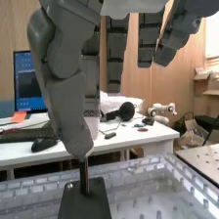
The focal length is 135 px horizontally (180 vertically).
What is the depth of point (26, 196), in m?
0.229
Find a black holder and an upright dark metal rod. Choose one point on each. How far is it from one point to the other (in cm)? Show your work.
Black holder: pixel (85, 202), depth: about 19.3 cm
Upright dark metal rod: pixel (84, 177), depth: about 20.9 cm
Offset in the image plane: about 2.2 cm
Depth offset = 20.9 - 19.3 = 1.6 cm
Straight-line distance = sqrt(offset in the image plane^2 + depth offset^2) = sqrt(2.2^2 + 1.6^2) = 2.7 cm
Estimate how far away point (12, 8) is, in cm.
232.9
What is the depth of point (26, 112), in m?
0.887
